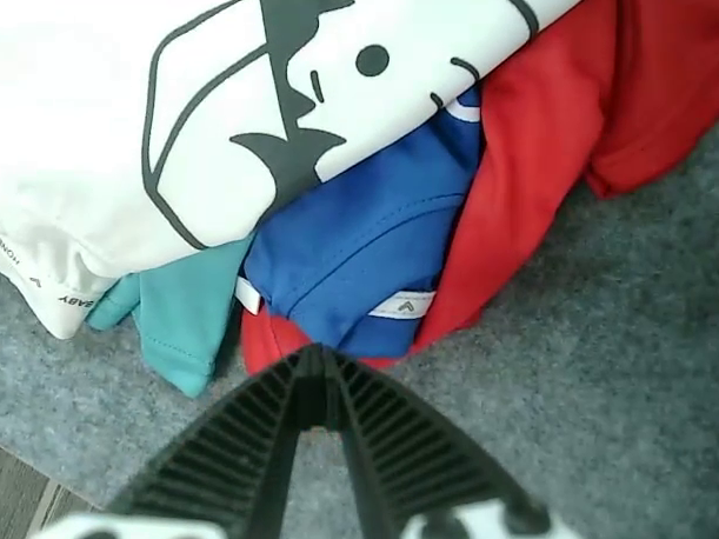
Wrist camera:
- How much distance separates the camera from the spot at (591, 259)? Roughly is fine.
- 202 millimetres
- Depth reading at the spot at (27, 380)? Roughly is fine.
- 249 millimetres
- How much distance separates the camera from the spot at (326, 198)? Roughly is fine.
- 178 millimetres
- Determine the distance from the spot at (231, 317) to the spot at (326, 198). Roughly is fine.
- 80 millimetres
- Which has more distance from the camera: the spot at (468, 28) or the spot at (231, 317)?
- The spot at (231, 317)
